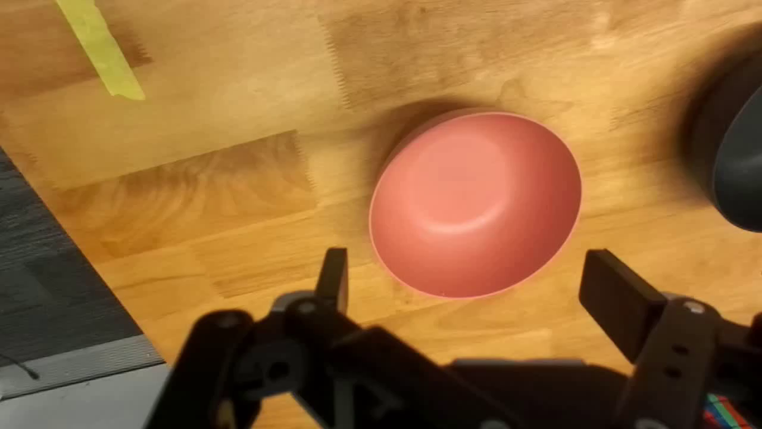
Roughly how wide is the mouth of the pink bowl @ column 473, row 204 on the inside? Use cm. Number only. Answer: 16
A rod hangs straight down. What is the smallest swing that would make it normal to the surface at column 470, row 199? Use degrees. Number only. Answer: 1
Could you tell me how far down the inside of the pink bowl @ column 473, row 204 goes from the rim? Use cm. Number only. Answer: 6
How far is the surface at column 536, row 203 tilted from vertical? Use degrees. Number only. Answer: 29
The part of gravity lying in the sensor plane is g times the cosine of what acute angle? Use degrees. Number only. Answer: 59
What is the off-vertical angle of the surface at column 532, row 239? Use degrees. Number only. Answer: 23
